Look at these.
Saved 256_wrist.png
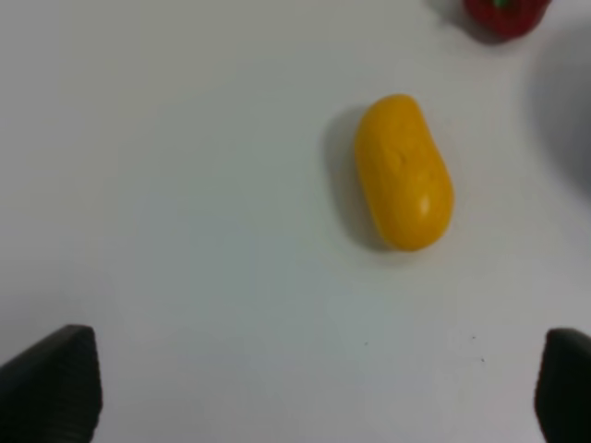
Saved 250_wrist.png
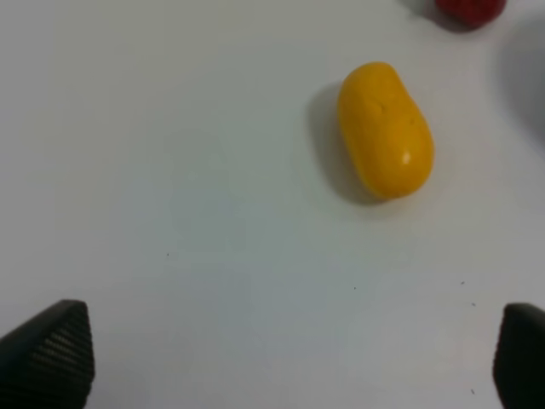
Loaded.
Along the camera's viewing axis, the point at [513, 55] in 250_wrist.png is 48 centimeters out.
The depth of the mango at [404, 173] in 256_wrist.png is 36 centimeters.
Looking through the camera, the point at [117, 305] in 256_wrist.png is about 38 centimeters away.
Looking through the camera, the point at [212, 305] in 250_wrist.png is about 35 centimeters away.
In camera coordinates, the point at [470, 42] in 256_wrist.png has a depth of 47 centimeters.
